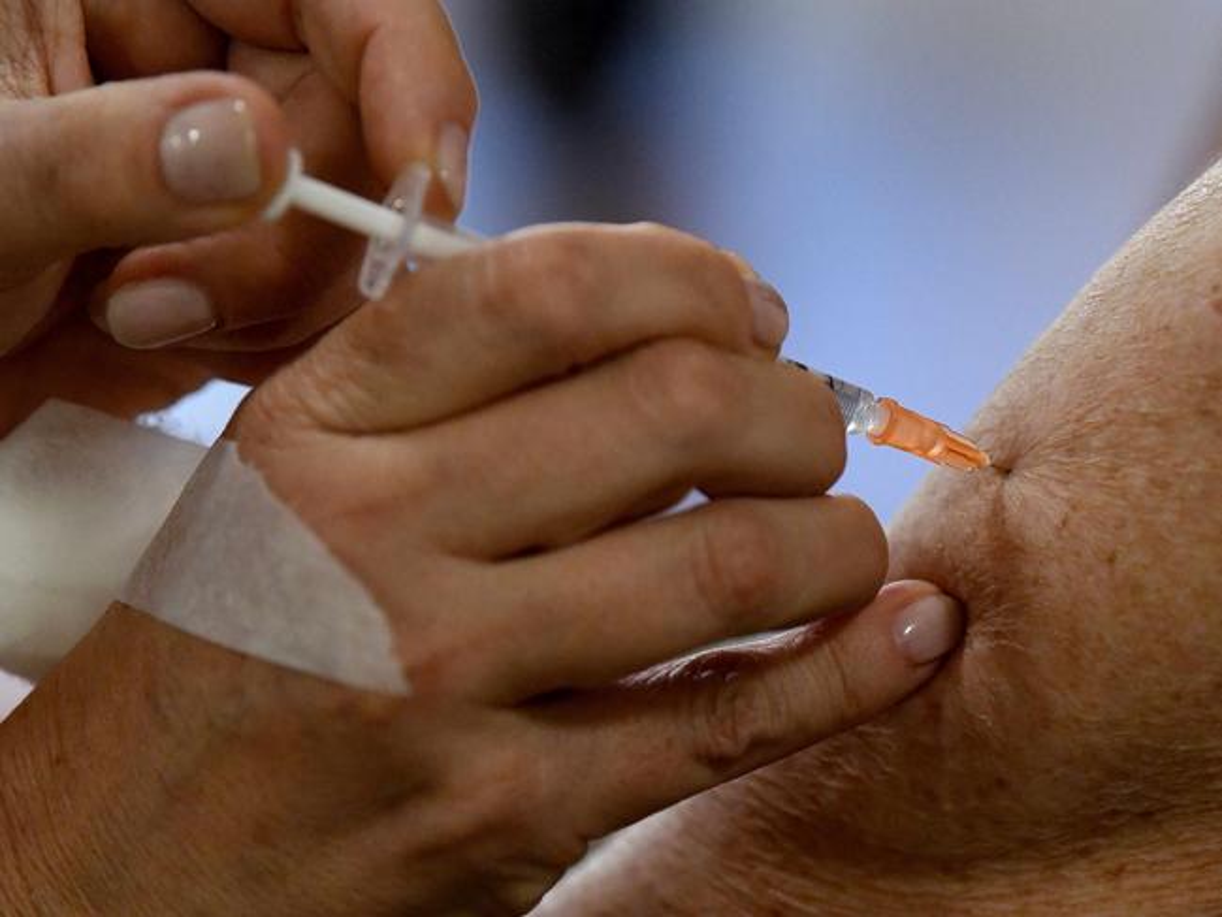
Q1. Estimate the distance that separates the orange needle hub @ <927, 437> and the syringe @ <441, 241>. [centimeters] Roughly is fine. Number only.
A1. 8

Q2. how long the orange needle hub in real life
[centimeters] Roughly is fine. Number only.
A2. 2

